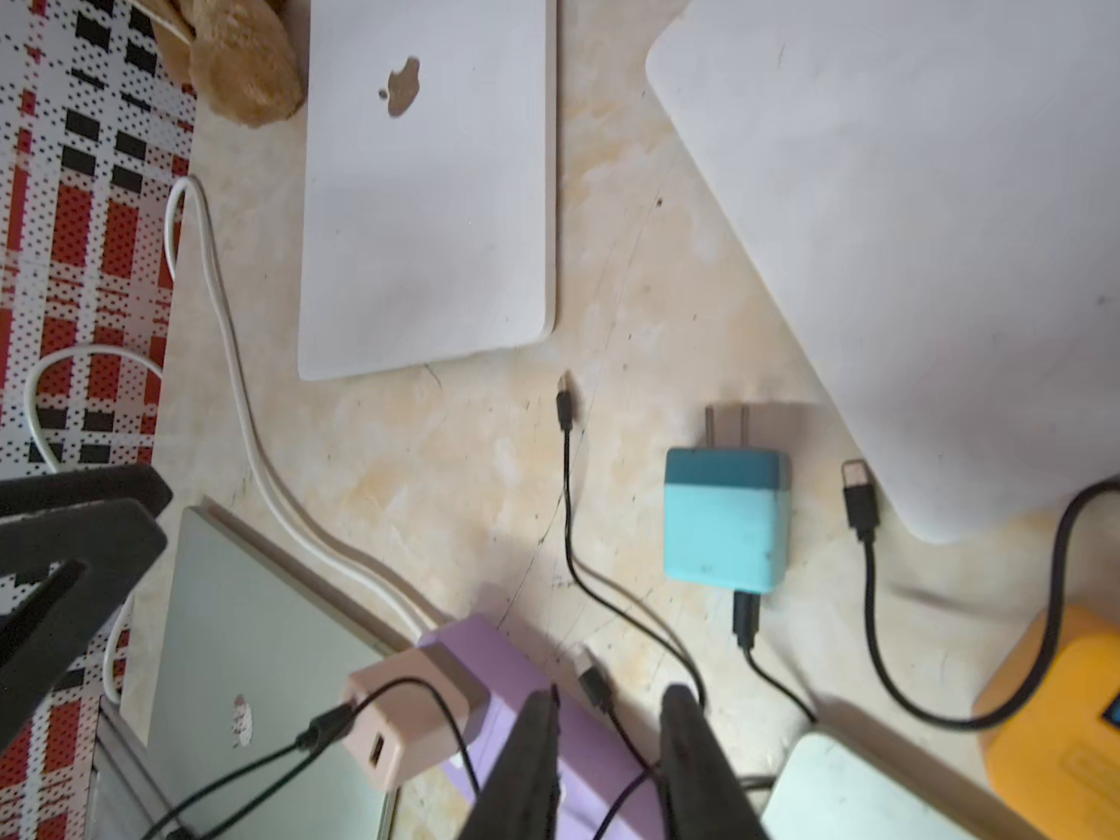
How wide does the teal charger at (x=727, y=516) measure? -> 4.3 centimeters
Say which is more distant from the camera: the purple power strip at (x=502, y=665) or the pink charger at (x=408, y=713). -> the purple power strip
